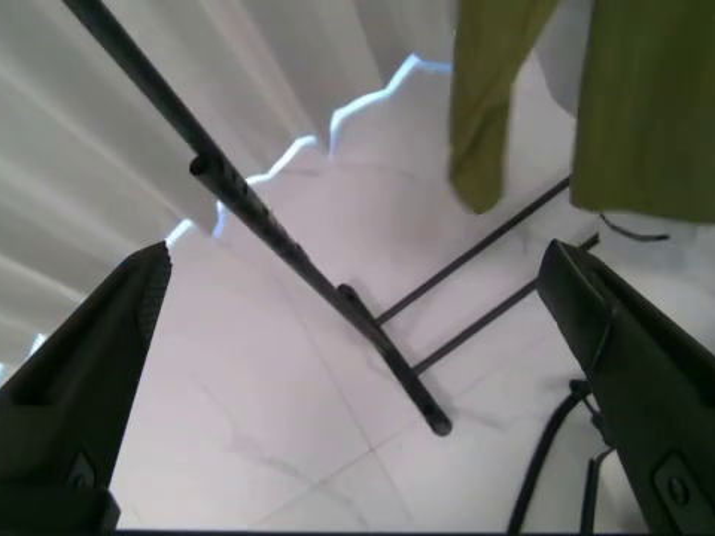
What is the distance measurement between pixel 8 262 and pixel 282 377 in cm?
74.5

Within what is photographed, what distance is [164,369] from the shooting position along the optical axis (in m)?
1.258

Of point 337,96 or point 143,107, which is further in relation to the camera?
point 337,96

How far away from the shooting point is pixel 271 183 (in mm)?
1417

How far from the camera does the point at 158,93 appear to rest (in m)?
0.388

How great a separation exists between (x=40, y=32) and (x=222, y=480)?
1014 mm

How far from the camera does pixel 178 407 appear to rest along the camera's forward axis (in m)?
1.201

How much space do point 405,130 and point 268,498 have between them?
3.276ft

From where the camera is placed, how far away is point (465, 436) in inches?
39.18

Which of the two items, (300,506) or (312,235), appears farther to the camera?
(312,235)

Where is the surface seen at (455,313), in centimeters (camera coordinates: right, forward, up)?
(21.7, 110.3, -10.2)

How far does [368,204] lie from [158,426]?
793 mm

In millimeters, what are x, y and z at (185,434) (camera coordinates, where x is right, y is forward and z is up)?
(-427, 1165, -415)

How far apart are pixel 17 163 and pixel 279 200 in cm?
65.2

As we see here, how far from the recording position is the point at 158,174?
120.5cm

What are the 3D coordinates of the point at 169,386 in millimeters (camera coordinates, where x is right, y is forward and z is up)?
(-496, 1232, -313)

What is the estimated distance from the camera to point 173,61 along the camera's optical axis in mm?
1047

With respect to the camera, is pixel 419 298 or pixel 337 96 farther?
pixel 337 96

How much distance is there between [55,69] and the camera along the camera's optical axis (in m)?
0.910

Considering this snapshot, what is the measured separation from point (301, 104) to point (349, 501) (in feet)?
3.174

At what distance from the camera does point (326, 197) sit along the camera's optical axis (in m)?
1.337

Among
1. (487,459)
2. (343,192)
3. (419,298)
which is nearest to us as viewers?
(487,459)

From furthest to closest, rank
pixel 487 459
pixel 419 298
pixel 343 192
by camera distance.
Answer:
pixel 343 192
pixel 419 298
pixel 487 459
